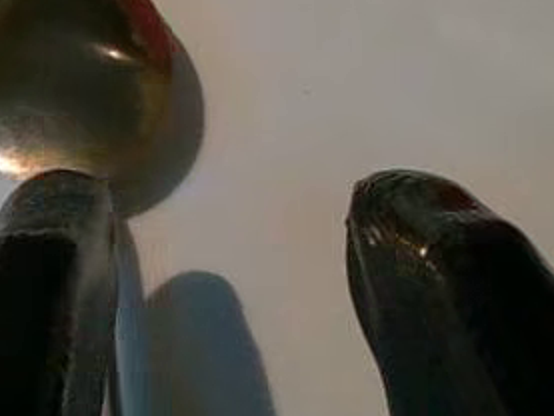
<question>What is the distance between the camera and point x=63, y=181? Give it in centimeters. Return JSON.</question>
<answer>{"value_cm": 10.4}</answer>
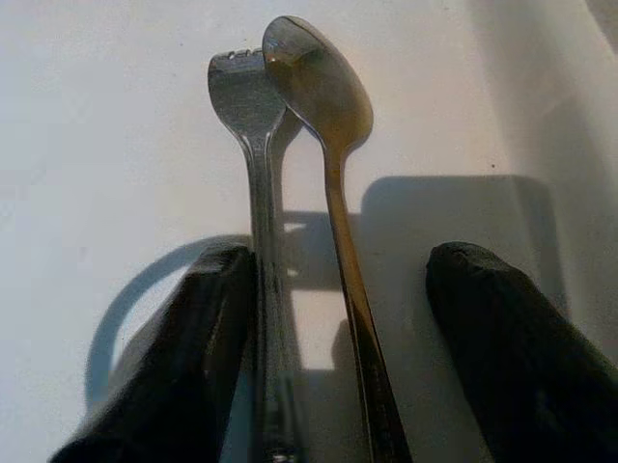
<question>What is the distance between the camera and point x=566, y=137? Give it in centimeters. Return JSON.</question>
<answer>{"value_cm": 10.1}</answer>
